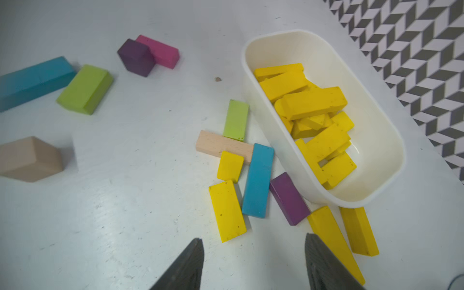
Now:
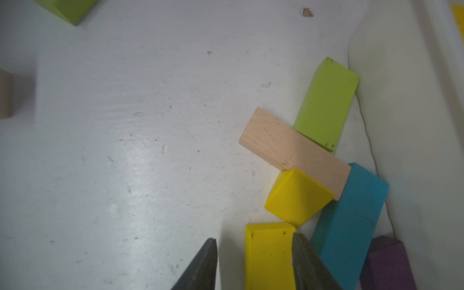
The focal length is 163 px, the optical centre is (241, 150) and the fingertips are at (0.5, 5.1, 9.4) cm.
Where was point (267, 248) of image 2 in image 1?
[219, 191]
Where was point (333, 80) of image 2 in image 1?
[235, 109]
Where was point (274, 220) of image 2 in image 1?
[222, 181]
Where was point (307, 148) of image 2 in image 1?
[230, 142]
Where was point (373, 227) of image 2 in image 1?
[269, 169]
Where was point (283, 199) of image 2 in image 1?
[223, 168]
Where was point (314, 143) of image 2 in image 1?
[233, 139]
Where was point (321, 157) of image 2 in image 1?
[237, 145]
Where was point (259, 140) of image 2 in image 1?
[205, 144]
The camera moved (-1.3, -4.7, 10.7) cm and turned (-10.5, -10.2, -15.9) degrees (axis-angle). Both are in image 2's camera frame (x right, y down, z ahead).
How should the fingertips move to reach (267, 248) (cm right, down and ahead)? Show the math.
Match in image 1: (219, 191)
Lens distortion: small
Without the rotation = (219, 191) rotated by (10.5, 10.2, 15.9) degrees = (242, 157)
Shift in y = 157 − 248 = -91 px
Pixels from centre = 157 − 150 = 7 px
Depth = (focal length × move down − pixels from centre × move ahead) ÷ shift = (163 × (-4.7) − 7 × 10.7) ÷ (-91) = (-766.1 − 74.9) ÷ (-91) = -841 ÷ (-91) = 9.2 cm
Right of the camera ≈ 1.4 cm
Down from the camera ≈ 5.2 cm
From the fingertips = (right, down, depth) − fingertips = (1.4, 5.2, 9.2) − (0.5, 5.1, 9.4) = (0.9, 0.1, -0.2) cm
Between the fingers? yes
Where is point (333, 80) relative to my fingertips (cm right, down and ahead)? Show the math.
Match in image 1: (235, 109)
Lens distortion: small
Without the rotation = (235, 109) rotated by (10.5, 10.2, 15.9) degrees = (281, 79)
Shift in x = 281 − 333 = -52 px
Pixels from centre = 281 − 241 = 40 px
Depth = (focal length × move right − pixels from centre × move ahead) ÷ shift = (163 × (-1.3) − 40 × 10.7) ÷ (-52) = (-211.9 − 428) ÷ (-52) = -639.9 ÷ (-52) = 12.3 cm
Right of the camera ≈ 6.9 cm
Down from the camera ≈ -4.9 cm
From the fingertips = (right, down, depth) − fingertips = (6.9, -4.9, 12.3) − (0.5, 5.1, 9.4) = (6.4, -10.0, 2.9) cm
Between the fingers? no
